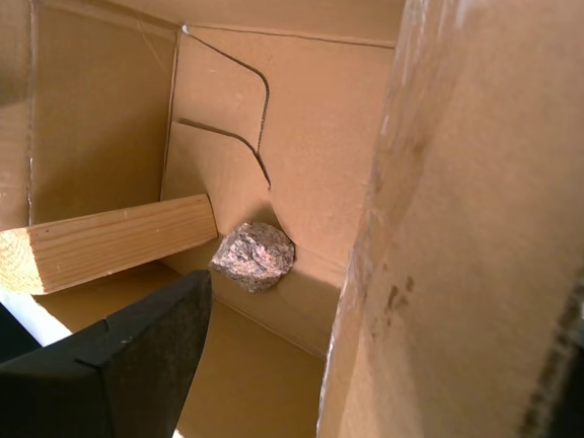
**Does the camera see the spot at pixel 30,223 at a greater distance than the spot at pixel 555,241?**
Yes

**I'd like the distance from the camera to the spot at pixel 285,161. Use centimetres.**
25.3

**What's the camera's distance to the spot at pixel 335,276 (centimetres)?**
24.2

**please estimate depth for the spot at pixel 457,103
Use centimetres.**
6.5

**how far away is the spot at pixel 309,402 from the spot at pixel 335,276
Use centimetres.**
7.3

